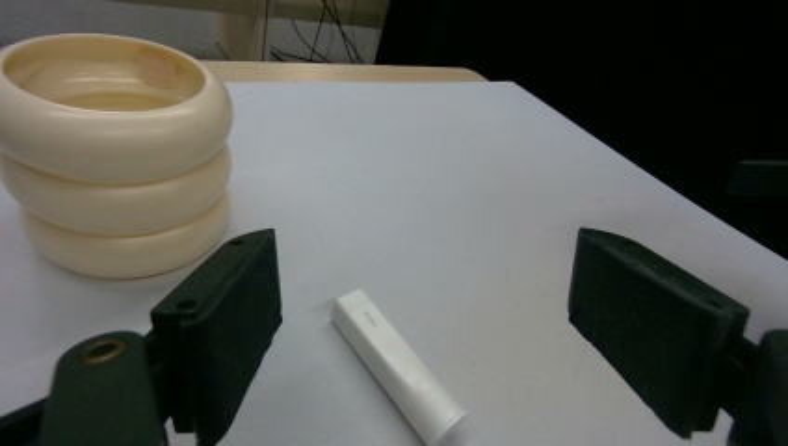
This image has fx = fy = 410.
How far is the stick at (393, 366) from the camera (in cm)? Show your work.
Actual size ≈ 2.3 cm
Edge pixels: (377, 380), (412, 351)
Size in pixels = √((412 - 377)² + (380 - 351)²) = 45 px
Depth = focal length × actual size / size in pixels = 410 × 2.3 / 45 = 21.0 cm
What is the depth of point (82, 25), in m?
1.32
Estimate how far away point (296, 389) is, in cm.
20.4
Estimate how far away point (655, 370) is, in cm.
7.5
